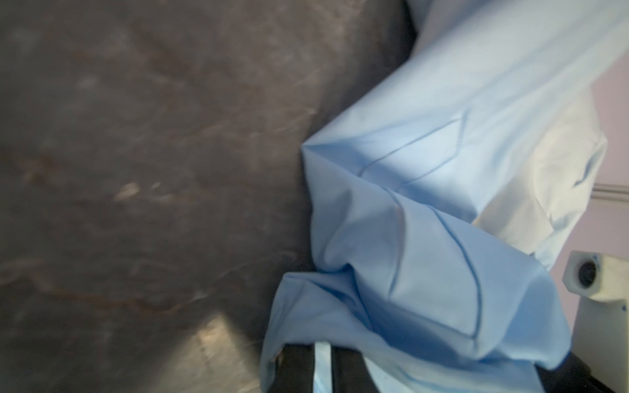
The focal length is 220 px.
Q1. Estimate the camera's range to the point at (219, 251). Answer in cm. Tell me briefly.
A1. The point at (219, 251) sits about 8.8 cm away.

Q2. Estimate the camera's range to the point at (199, 360). Answer in cm. Tell me briefly.
A2. The point at (199, 360) sits about 8.9 cm away.

Q3. Estimate the camera's range to the point at (390, 158). Answer in cm. Tell me briefly.
A3. The point at (390, 158) sits about 11.0 cm away.

Q4. Estimate the camera's range to the point at (248, 119). Answer in cm. Tell me briefly.
A4. The point at (248, 119) sits about 8.9 cm away.

Q5. Estimate the camera's range to the point at (359, 57). Answer in cm. Tell me briefly.
A5. The point at (359, 57) sits about 11.9 cm away.

Q6. Estimate the camera's range to the point at (326, 25). Answer in cm. Tell me briefly.
A6. The point at (326, 25) sits about 10.6 cm away.

Q7. depth from camera for the point at (140, 114)
Answer in cm. Tell me briefly.
A7. Roughly 6.7 cm from the viewpoint.

Q8. What is the Euclidean distance between the point at (390, 158) and the point at (140, 114) in cm? Tell me briefly.
A8. About 10.0 cm apart.

